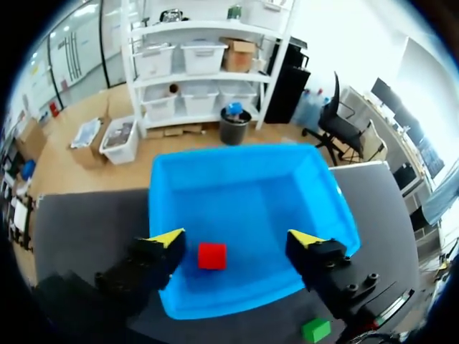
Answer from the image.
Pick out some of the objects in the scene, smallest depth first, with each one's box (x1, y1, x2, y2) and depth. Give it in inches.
1. red cube: [198, 243, 227, 270]; 5.7 in
2. blue plastic bin: [148, 145, 360, 320]; 8.8 in
3. white plastic storage box: [181, 39, 228, 75]; 29.0 in
4. cardboard box: [221, 38, 256, 72]; 32.1 in
5. white plastic storage box: [99, 115, 139, 165]; 37.9 in
6. white metal shelf: [133, 70, 270, 88]; 38.7 in
7. white plastic storage box: [142, 85, 177, 121]; 39.1 in
8. black office chair: [302, 72, 362, 166]; 40.1 in
9. white plastic storage box: [181, 80, 219, 115]; 42.0 in
10. black trash can: [219, 108, 252, 145]; 44.8 in
11. white metal shelf: [143, 104, 259, 129]; 46.3 in
12. white plastic storage box: [219, 80, 257, 110]; 47.9 in
13. water bottle: [290, 89, 311, 125]; 63.3 in

